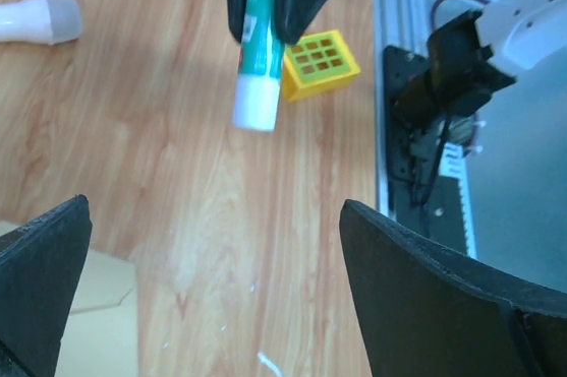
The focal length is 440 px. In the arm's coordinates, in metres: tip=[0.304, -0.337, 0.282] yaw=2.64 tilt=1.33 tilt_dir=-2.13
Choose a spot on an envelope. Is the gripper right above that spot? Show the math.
Envelope: pixel (103, 336)
Going straight down, the gripper lands at: (137, 301)
Gap right in the image ~ -0.026 m
Gap up in the image ~ -0.029 m
Image right, in the arm's axes = (cos(yaw), sin(yaw)) = (cos(2.64), sin(2.64)) = (-0.877, 0.481)
Image up, in the arm's axes = (-sin(yaw), cos(yaw)) = (-0.481, -0.877)
Move = gap right * image right + gap up * image up = -0.026 * (-0.877, 0.481) + (-0.029) * (-0.481, -0.877) = (0.037, 0.013) m
Target = tip + move = (0.304, -0.337) + (0.037, 0.013) = (0.341, -0.324) m
Distance to move = sqrt(0.037**2 + 0.013**2) = 0.039 m
Lined up (within 0.02 m)? 0.039 >= 0.02, so no
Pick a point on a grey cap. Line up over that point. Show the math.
Grey cap: pixel (63, 18)
Going straight down, the gripper lands at: (137, 301)
Gap right in the image ~ -0.099 m
Gap up in the image ~ 0.255 m
Image right, in the arm's axes = (cos(yaw), sin(yaw)) = (cos(2.64), sin(2.64)) = (-0.877, 0.481)
Image up, in the arm's axes = (-sin(yaw), cos(yaw)) = (-0.481, -0.877)
Move = gap right * image right + gap up * image up = -0.099 * (-0.877, 0.481) + 0.255 * (-0.481, -0.877) = (-0.036, -0.271) m
Target = tip + move = (0.304, -0.337) + (-0.036, -0.271) = (0.268, -0.608) m
Distance to move = sqrt((-0.036)**2 + (-0.271)**2) = 0.273 m
Lined up already (within 0.02 m)? 0.273 >= 0.02, so no
